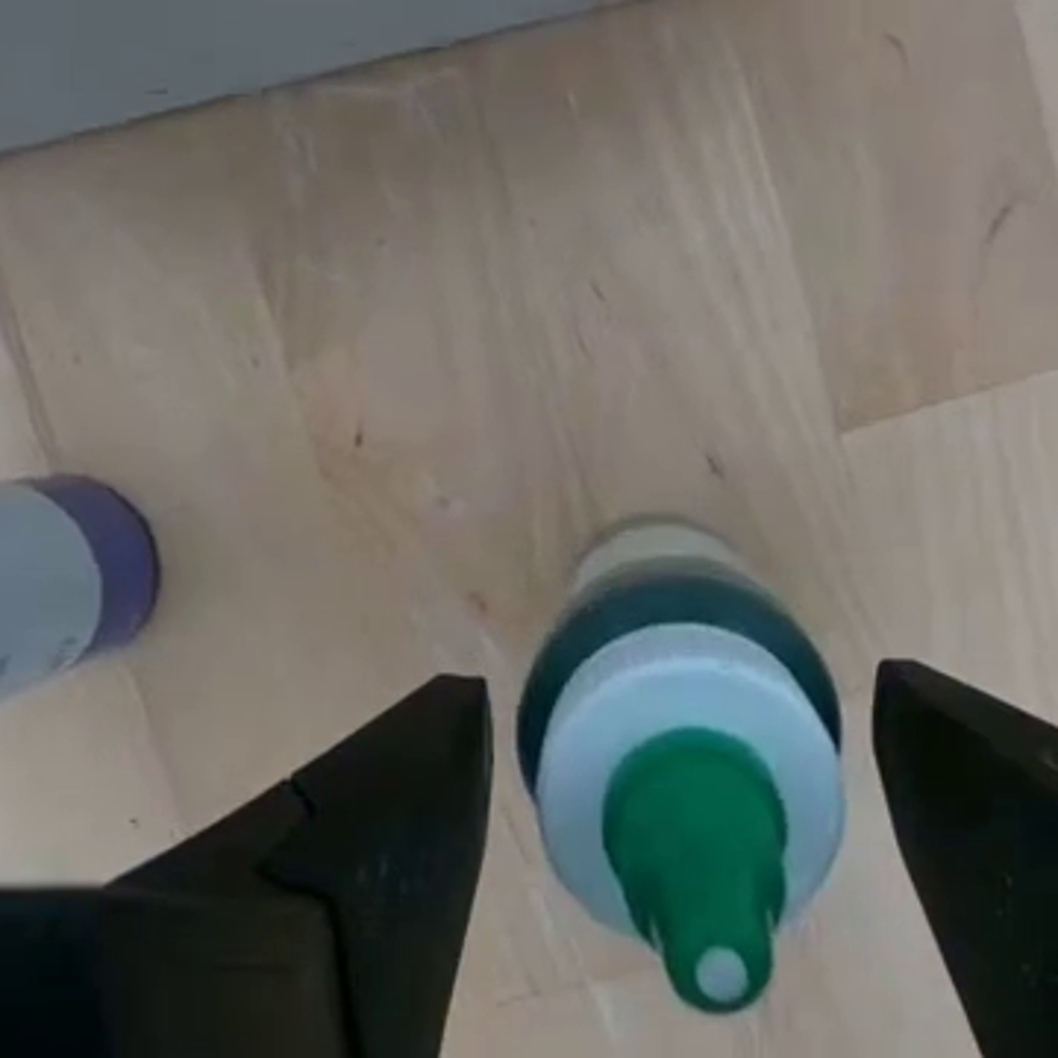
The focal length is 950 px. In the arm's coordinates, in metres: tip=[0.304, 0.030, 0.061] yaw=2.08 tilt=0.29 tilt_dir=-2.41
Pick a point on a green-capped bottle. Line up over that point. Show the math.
Green-capped bottle: pixel (686, 771)
Spot straight below the gripper: (687, 694)
Offset right in the image: about -0.001 m
Offset up in the image: about 0.004 m
Image right, in the arm's axes = (cos(yaw), sin(yaw)) = (cos(2.08), sin(2.08)) = (-0.487, 0.873)
Image up, in the arm's axes = (-sin(yaw), cos(yaw)) = (-0.873, -0.487)
Move = offset right * image right + offset up * image up = -0.001 * (-0.487, 0.873) + 0.004 * (-0.873, -0.487) = (-0.003, -0.003) m
Goal = tip + move = (0.304, 0.030) + (-0.003, -0.003) = (0.301, 0.027) m
Length of the move = sqrt((-0.003)^2 + (-0.003)^2) = 0.004 m
Lined up to begin with (within 0.02 m)? 0.004 < 0.02, so yes
